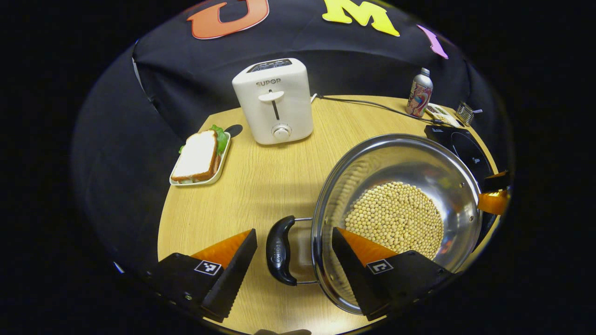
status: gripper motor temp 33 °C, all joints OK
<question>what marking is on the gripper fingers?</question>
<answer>black and white square tags</answer>
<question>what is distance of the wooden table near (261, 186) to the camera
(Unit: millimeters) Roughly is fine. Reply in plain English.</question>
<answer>The depth of the wooden table near (261, 186) is 231 mm.</answer>
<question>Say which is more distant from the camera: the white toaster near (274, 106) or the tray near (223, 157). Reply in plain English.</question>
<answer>As for the white toaster near (274, 106) and the tray near (223, 157), the farther away is the tray.</answer>
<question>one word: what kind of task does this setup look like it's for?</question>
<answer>Cooking</answer>
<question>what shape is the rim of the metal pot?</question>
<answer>The rim of the pot is round.</answer>
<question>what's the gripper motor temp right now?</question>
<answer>The gripper motor is at 33 °C.</answer>
